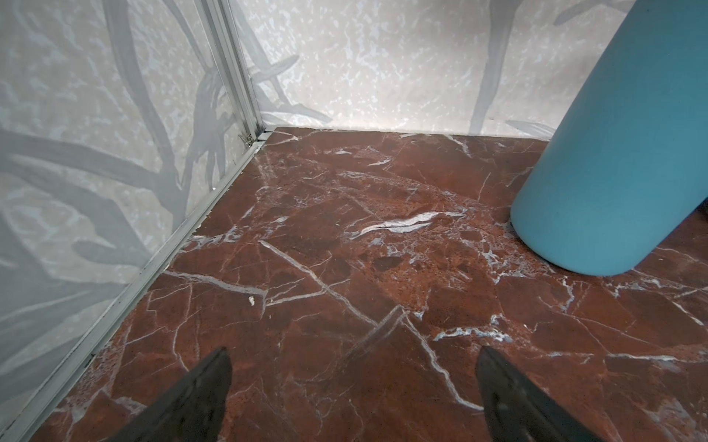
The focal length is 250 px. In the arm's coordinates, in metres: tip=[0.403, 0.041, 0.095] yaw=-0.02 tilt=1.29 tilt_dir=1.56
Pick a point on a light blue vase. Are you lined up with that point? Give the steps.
Light blue vase: pixel (615, 185)
Where the gripper would land if lowered vertically: (358, 415)
Error right in the picture: about 0.176 m
Error up in the picture: about 0.100 m
Picture right, in the arm's axes = (cos(yaw), sin(yaw)) = (cos(-0.02), sin(-0.02)) = (1.000, -0.020)
Picture up, in the arm's axes = (-sin(yaw), cos(yaw)) = (0.020, 1.000)
Move = error right * picture right + error up * picture up = 0.176 * (1.000, -0.020) + 0.100 * (0.020, 1.000) = (0.178, 0.096) m
Target = tip + move = (0.403, 0.041) + (0.178, 0.096) = (0.581, 0.137) m
Distance to move = sqrt(0.178^2 + 0.096^2) = 0.202 m
Lined up (within 0.02 m)? 0.202 >= 0.02, so no
